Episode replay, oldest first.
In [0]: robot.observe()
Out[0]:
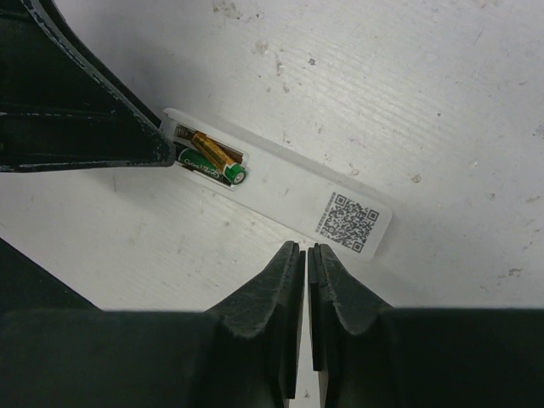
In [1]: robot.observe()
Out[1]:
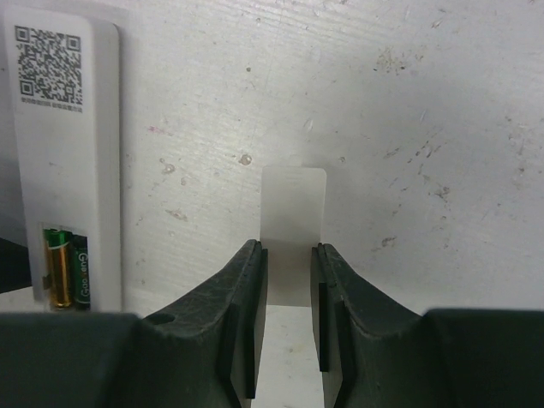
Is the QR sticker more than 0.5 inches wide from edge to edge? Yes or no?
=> Yes.
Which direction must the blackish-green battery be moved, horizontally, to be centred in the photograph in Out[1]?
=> Right.
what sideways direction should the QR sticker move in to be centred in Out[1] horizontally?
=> Right.
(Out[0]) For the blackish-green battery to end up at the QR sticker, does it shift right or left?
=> Right.
